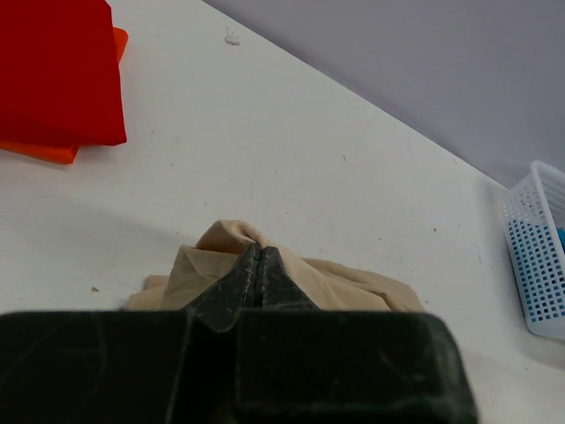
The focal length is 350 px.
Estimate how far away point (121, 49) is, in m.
0.443
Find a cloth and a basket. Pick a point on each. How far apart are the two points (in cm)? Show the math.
Cloth: pixel (334, 286), depth ≈ 38.9 cm
Basket: pixel (534, 205), depth ≈ 63.1 cm
Offset across the image ≈ 42.2 cm
Depth offset = 63.1 - 38.9 = 24.2 cm
Straight-line distance = sqrt(offset across the image^2 + depth offset^2) = sqrt(42.2^2 + 24.2^2) = 48.6 cm
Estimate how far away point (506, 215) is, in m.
0.707
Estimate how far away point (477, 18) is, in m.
0.518
